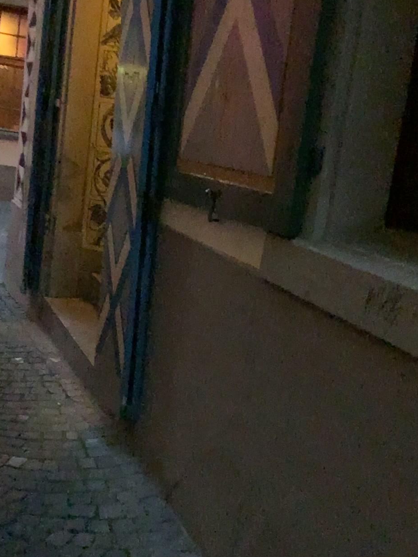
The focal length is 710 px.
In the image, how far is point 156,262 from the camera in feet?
9.03

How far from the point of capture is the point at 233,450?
2.15 metres

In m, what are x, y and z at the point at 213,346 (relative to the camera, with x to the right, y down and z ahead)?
(0.01, 0.22, 2.30)

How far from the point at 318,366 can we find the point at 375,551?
43 cm

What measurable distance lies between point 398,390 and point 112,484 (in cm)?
151

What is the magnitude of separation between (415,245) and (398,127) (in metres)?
0.35

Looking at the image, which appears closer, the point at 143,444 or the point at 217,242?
the point at 217,242

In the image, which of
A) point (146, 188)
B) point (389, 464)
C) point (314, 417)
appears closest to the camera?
point (389, 464)

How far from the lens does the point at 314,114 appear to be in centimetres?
184

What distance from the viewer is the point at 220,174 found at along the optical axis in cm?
227

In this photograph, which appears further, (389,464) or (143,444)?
(143,444)

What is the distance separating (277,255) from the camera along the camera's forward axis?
1950 millimetres

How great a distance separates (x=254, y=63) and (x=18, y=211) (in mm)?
2920

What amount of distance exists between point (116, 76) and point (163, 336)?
43.1 inches

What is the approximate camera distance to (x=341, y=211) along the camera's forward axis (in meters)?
1.85

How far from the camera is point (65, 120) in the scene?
444 centimetres

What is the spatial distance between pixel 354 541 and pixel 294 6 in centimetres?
133

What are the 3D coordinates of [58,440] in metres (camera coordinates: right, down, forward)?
(-0.64, 0.70, 3.05)

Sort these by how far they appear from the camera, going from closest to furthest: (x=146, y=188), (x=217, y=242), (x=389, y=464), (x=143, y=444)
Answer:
(x=389, y=464) → (x=217, y=242) → (x=146, y=188) → (x=143, y=444)

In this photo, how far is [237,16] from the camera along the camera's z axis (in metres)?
2.14

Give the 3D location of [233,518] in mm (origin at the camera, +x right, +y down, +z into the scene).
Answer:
(73, 710, 2144)

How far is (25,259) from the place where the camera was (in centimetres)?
471
